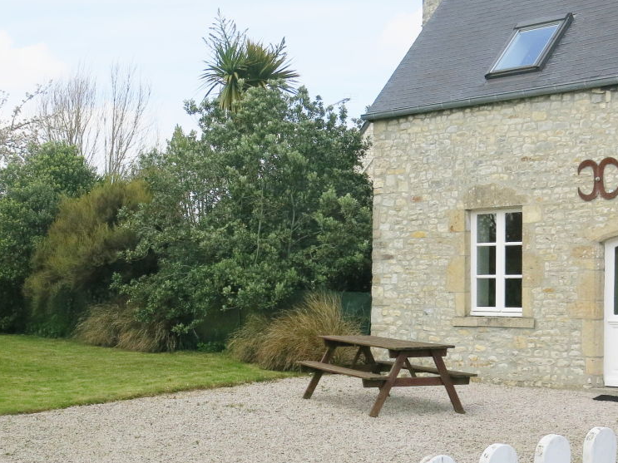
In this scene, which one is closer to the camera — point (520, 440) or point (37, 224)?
point (520, 440)

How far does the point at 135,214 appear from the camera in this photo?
49.9ft

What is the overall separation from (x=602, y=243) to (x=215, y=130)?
22.0 feet

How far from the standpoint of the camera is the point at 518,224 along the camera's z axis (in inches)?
467

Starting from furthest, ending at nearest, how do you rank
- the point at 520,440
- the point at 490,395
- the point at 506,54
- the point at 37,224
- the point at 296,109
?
the point at 37,224 > the point at 296,109 > the point at 506,54 > the point at 490,395 > the point at 520,440

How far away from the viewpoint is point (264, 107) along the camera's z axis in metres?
14.5

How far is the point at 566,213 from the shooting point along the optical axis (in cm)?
1122

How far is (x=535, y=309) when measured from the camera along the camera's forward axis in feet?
37.5

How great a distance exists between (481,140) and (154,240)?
19.6 ft

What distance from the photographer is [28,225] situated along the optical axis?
59.2 ft

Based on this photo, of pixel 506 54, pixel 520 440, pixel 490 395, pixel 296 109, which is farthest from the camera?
pixel 296 109

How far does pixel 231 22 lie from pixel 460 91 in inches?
365

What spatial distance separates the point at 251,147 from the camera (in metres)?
13.8

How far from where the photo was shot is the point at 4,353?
14.0m

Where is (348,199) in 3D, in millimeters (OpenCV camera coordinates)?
(612, -487, 13326)

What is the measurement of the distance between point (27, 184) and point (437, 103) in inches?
392

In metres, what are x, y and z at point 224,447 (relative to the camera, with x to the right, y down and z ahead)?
(-0.67, 1.72, 6.75)

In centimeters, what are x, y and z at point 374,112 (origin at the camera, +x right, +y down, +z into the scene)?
(97, -176, 1285)

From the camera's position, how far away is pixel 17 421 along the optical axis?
7.72 metres

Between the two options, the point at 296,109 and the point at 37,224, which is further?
the point at 37,224

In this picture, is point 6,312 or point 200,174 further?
point 6,312

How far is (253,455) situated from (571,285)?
6.08m

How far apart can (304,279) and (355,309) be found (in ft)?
3.19
